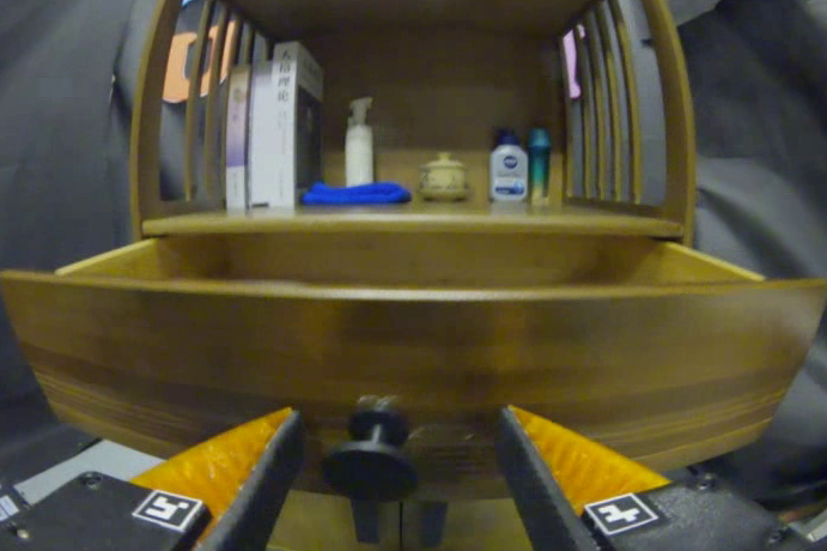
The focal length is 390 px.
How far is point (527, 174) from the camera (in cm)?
62.6
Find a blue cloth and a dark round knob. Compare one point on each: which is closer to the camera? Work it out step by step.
Blue cloth: at (379, 192), depth ≈ 51.3 cm
Dark round knob: at (369, 471), depth ≈ 13.5 cm
Compare the depths: 13.5 < 51.3
Closer: dark round knob
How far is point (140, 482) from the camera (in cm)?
7.7
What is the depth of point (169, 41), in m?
0.293
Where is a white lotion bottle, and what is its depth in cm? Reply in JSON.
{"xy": [358, 132], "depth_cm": 58.6}
